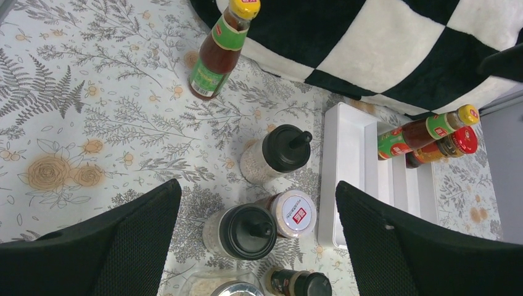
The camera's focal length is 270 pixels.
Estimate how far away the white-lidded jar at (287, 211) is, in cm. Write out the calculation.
Real size ≈ 5.8 cm
Opposite edges: (281, 192), (296, 237)
Size in pixels = sqrt((296 - 281)^2 + (237 - 192)^2) = 47 px
Distance = focal length * real size / size in pixels = 270 * 5.8 / 47 = 33.3 cm
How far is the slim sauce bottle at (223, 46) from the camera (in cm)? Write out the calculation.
Real size ≈ 4.6 cm
Opposite edges: (205, 39), (239, 53)
Size in pixels = sqrt((239 - 205)^2 + (53 - 39)^2) = 37 px
Distance = focal length * real size / size in pixels = 270 * 4.6 / 37 = 33.6 cm
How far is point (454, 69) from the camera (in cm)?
46.7
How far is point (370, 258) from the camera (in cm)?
10.3
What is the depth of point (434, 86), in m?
0.49
